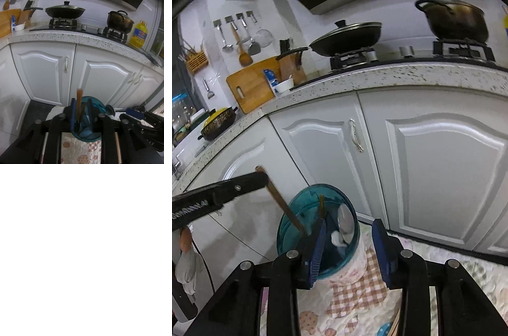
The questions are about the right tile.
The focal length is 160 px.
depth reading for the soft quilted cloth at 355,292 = 8.0 inches
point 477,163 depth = 10.8 inches
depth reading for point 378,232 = 3.8 inches
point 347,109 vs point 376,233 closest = point 376,233
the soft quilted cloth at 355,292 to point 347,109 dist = 16.3 inches
